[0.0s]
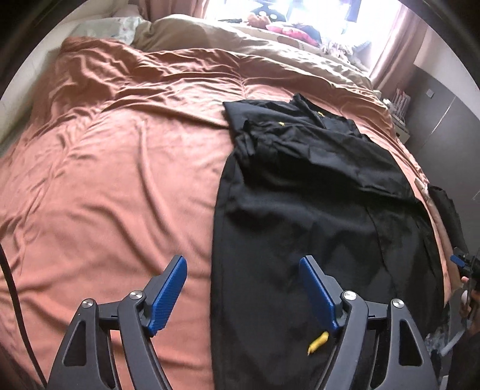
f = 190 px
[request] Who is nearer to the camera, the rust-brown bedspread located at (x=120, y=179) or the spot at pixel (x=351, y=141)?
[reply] rust-brown bedspread located at (x=120, y=179)
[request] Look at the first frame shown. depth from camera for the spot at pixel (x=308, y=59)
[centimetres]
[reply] 72.0
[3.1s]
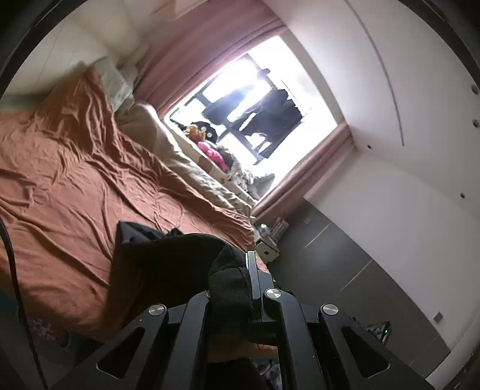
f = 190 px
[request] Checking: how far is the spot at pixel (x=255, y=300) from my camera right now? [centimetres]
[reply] 8.2
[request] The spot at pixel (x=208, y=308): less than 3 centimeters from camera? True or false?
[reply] False
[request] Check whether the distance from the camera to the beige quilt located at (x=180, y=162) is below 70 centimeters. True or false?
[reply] False
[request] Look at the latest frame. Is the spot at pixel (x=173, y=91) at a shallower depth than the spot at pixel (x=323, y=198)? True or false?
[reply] True
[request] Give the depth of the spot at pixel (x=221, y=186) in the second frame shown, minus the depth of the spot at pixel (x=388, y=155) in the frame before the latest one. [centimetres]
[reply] 113.8
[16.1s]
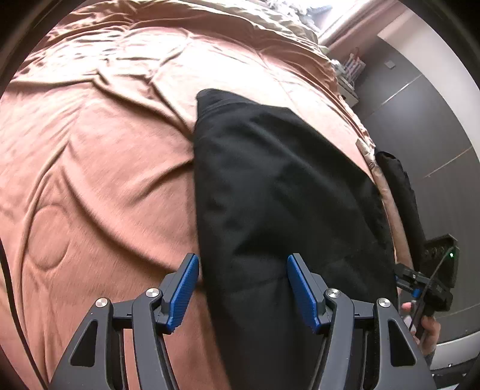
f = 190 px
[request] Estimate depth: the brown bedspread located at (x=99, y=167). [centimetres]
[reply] 13.6
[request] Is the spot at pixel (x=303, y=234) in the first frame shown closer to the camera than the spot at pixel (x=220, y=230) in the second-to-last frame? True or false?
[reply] True
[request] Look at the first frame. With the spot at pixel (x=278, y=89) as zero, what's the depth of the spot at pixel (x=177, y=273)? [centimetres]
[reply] -46.4
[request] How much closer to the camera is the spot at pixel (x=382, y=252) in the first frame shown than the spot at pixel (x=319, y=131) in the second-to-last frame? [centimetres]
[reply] 213.2
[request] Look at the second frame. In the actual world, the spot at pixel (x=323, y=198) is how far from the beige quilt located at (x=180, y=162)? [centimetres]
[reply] 183.2
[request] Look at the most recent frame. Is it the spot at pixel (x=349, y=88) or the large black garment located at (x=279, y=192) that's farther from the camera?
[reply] spot at pixel (x=349, y=88)
